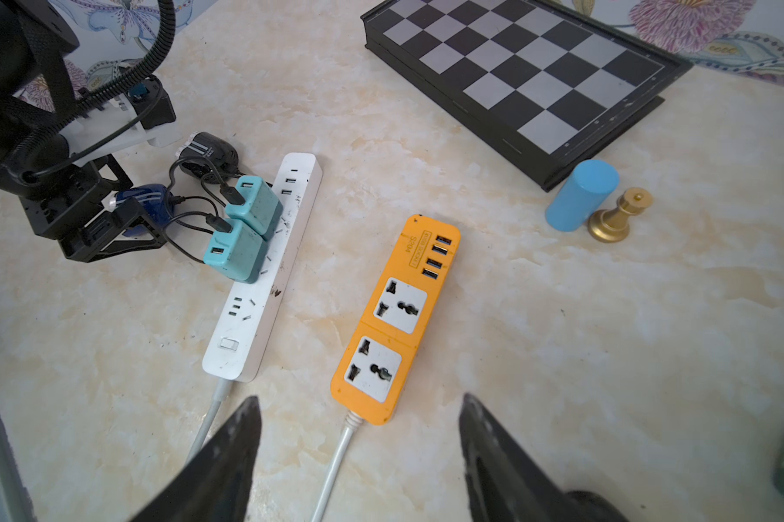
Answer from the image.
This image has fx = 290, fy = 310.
end effector to the orange power strip @ (370, 377) axial: 9.1 cm
L/R of the white power strip @ (234, 354) w.r.t. gripper: Left
the orange power strip @ (370, 377) offset left or right of the jaws: 0.7 cm right
